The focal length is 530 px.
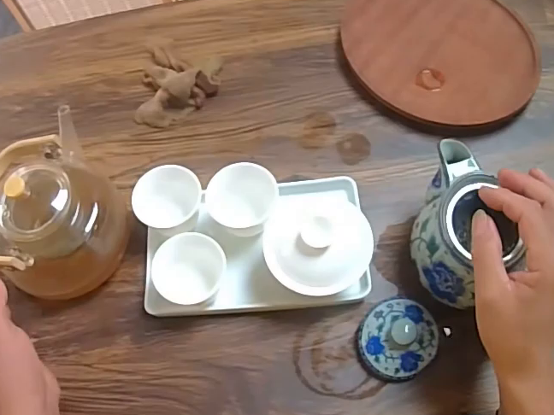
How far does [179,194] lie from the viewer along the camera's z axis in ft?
1.570

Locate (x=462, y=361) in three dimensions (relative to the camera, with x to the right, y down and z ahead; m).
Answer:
(0.170, 0.132, 0.432)

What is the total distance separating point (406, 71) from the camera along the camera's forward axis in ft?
1.873

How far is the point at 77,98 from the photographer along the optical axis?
0.608 meters

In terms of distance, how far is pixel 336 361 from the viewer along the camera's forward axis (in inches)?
17.91

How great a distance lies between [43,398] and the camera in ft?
1.162

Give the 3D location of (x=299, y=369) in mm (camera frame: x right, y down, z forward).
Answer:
(24, 142, 451)

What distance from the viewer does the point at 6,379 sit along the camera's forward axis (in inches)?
13.19

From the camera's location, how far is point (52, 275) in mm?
444

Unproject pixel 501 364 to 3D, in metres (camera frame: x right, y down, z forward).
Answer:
(0.161, 0.106, 0.331)

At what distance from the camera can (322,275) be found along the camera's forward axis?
0.431 metres

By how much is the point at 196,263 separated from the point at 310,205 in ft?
0.361

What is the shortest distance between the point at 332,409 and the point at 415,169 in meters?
0.252

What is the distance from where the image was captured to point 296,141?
1.833 feet
